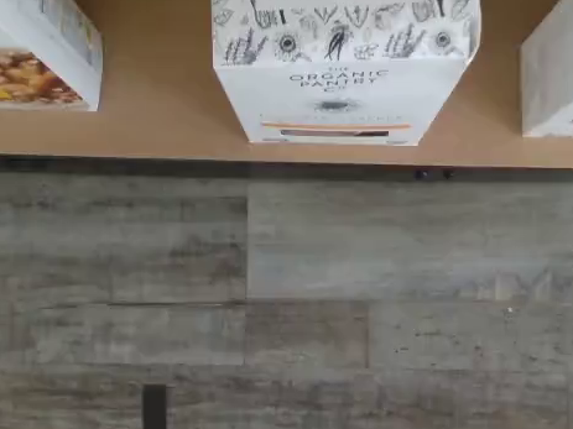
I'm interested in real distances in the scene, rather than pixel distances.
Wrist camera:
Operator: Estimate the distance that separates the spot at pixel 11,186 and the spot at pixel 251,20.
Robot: approx. 34.1 cm
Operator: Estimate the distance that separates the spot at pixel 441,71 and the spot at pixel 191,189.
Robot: approx. 28.9 cm
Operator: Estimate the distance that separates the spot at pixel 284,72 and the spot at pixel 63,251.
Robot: approx. 31.6 cm
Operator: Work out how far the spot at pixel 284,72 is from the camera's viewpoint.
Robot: approx. 36.1 cm
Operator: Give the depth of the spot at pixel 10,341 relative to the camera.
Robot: approx. 59.5 cm
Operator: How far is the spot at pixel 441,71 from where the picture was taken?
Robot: approx. 36.3 cm
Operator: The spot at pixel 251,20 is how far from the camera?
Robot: approx. 35.0 cm
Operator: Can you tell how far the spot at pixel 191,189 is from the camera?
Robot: approx. 60.5 cm
